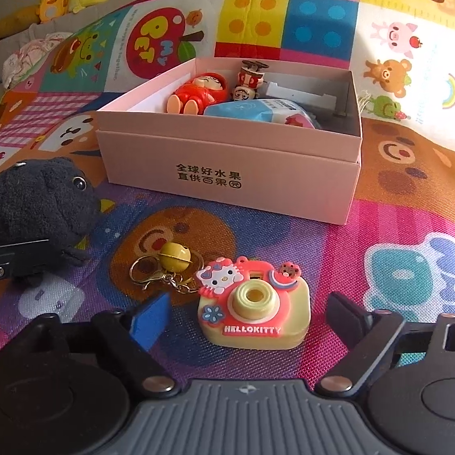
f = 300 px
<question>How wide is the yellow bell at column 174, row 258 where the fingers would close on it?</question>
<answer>~1.9cm</answer>
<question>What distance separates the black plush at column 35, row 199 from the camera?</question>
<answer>~14.0cm</answer>
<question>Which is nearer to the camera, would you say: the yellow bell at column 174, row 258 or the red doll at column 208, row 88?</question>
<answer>the yellow bell</answer>
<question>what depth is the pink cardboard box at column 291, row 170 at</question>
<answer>~18.7cm</answer>
